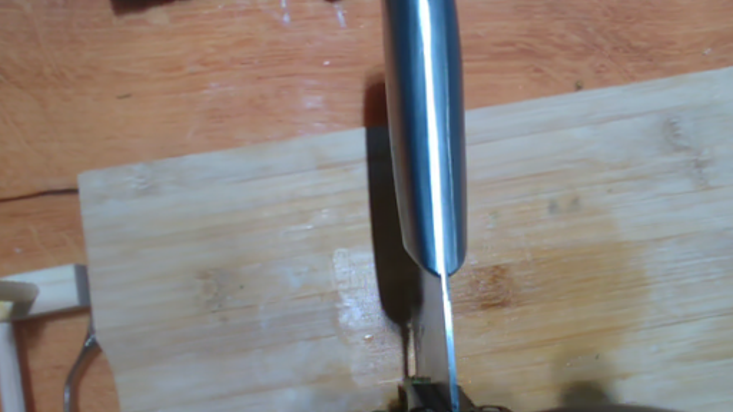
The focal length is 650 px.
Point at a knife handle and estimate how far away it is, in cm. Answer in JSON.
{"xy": [420, 12], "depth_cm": 18.3}
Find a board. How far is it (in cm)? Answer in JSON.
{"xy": [254, 268], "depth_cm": 29.1}
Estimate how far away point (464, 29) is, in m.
0.318
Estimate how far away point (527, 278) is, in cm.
28.2
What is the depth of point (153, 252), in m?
0.292
